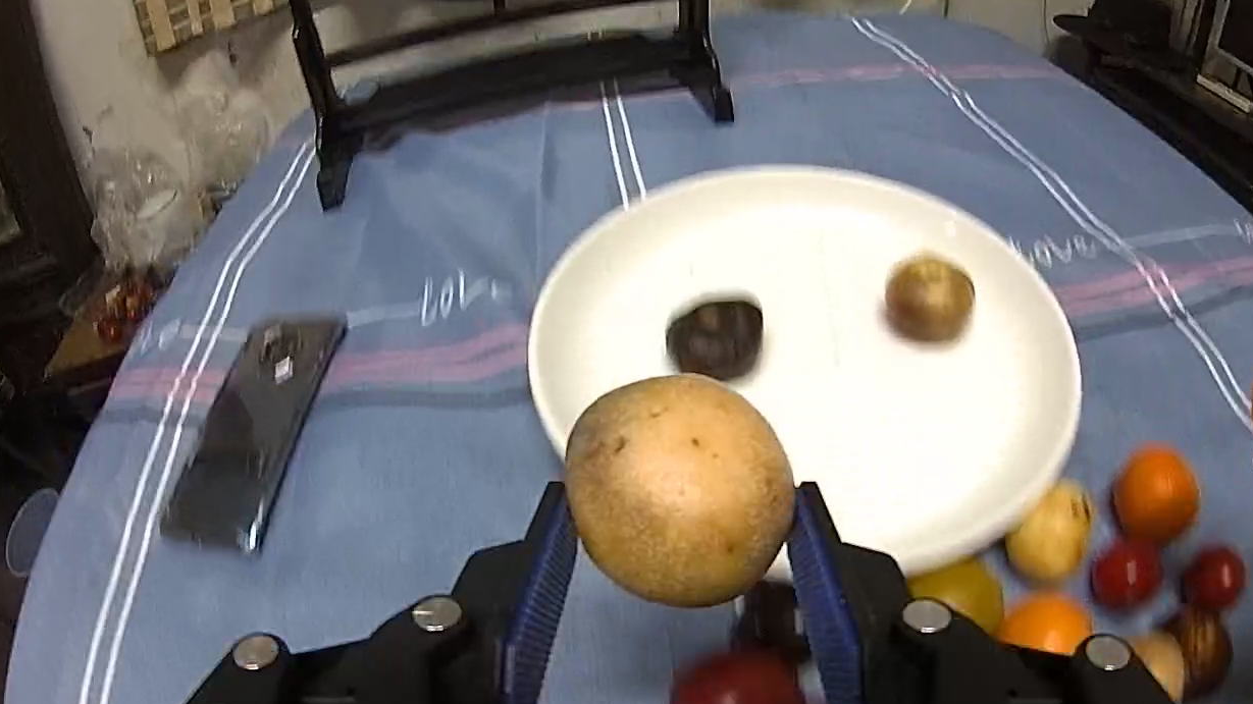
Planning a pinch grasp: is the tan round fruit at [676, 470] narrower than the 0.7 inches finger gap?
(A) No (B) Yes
A

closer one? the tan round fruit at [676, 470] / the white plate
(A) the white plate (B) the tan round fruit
B

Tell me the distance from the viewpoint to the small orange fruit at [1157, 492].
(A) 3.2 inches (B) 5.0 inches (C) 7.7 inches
C

